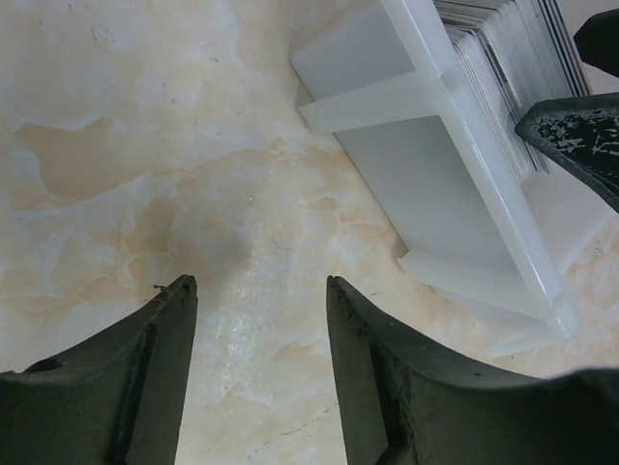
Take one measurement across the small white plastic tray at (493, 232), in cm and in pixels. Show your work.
True span: about 13.8 cm
Edge pixels: (326, 29), (579, 323)
Span in pixels = sqrt((579 - 326)^2 + (323 - 29)^2) = 388 px
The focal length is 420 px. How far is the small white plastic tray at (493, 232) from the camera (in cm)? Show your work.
Depth = focal length * true span / span in pixels = 420 * 13.8 / 388 = 14.9 cm
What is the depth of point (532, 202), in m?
0.238
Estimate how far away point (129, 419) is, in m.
0.075
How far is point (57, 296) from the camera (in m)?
0.153
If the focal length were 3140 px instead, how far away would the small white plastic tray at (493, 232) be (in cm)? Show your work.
Depth = focal length * true span / span in pixels = 3140 * 13.8 / 388 = 111.7 cm
